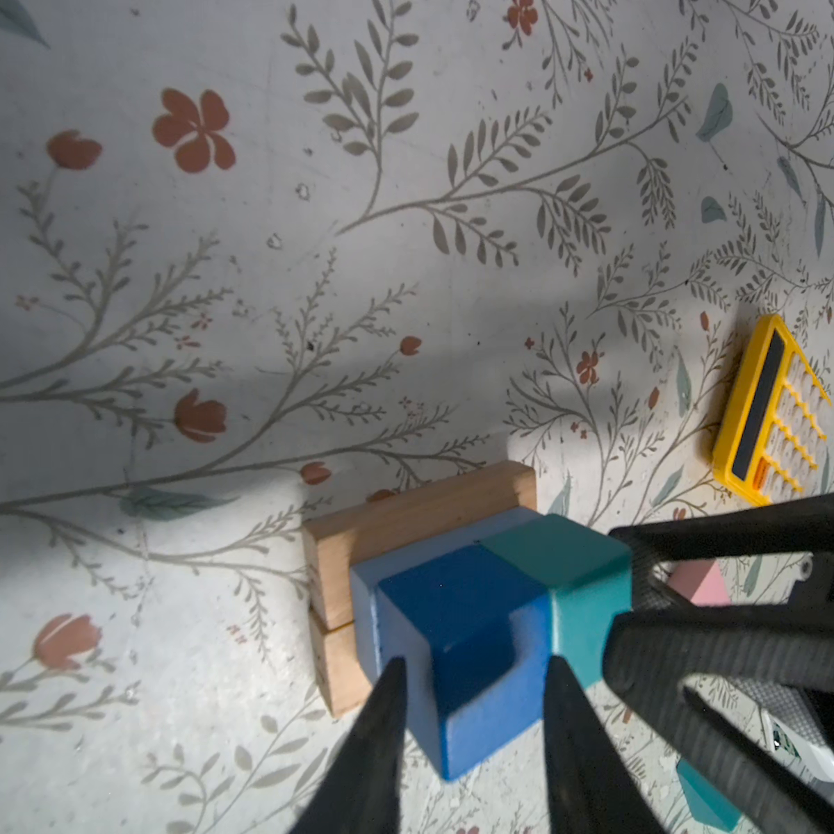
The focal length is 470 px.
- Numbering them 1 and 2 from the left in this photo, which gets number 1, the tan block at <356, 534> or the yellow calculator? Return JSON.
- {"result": "the tan block"}
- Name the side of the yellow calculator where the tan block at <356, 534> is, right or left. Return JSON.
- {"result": "left"}
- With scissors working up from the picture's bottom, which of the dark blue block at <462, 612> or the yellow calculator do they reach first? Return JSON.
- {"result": "the dark blue block"}
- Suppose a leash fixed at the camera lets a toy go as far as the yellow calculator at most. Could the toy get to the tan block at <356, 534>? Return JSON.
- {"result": "yes"}
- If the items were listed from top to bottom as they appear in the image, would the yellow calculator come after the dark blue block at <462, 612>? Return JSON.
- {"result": "no"}
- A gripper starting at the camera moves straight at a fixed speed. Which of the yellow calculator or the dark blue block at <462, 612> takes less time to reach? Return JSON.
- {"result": "the dark blue block"}
